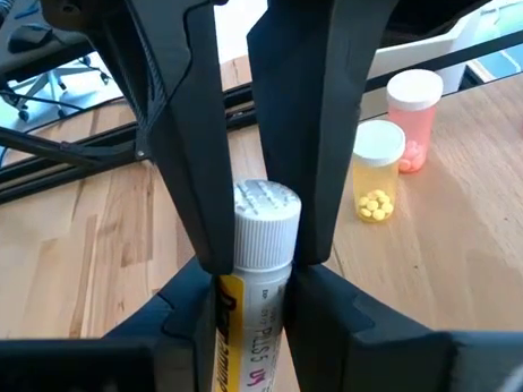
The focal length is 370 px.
1. If you extend the line from the cap seen at [267, 204] through the pink bottle seen at [416, 84] beyond the pink bottle seen at [416, 84], does it keep heading right or left horizontally?
Right.
2. Suppose a light puff of air blows the cap seen at [267, 204] slightly toward the camera's right. Do the cap seen at [267, 204] and the yellow-labelled bottle seen at [380, 135] end up closer together or further apart?
Closer together.
3. Ranked by vertical place in the image, with rank 1 nearest the top edge, which of the yellow-labelled bottle seen at [380, 135] or the cap seen at [267, 204] has the lower-numbered rank?
The yellow-labelled bottle.
4. If you slide a card upward over the picture from the bottom, which of the pink bottle seen at [416, 84] or the cap seen at [267, 204] disappears sooner?
The cap.
